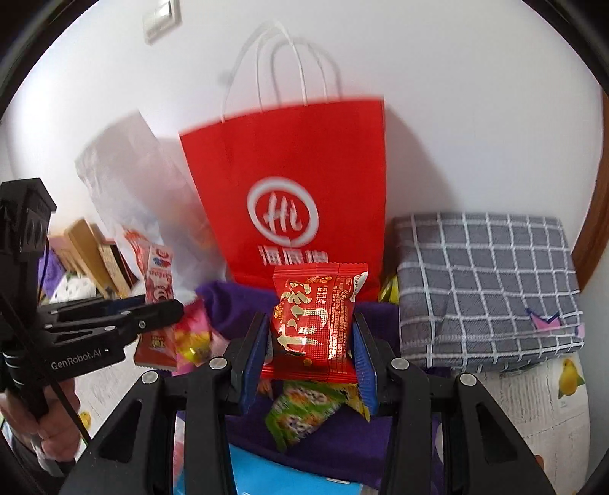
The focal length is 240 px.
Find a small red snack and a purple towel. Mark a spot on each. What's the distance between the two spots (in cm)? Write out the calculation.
Small red snack: pixel (311, 315), depth ≈ 10.9 cm
Purple towel: pixel (347, 447), depth ≈ 18.0 cm
Difference across the image ≈ 17.0 cm
Depth difference = 18.0 - 10.9 = 7.1 cm
Total distance = √(difference across the image² + depth difference²) = √(17.0² + 7.1²) = 18.4 cm
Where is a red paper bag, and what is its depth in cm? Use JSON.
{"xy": [290, 182], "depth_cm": 23.0}
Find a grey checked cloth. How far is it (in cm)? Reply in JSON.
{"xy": [474, 275], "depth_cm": 26.2}
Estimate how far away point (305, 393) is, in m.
0.205
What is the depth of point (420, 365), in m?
0.202
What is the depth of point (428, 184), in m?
0.304
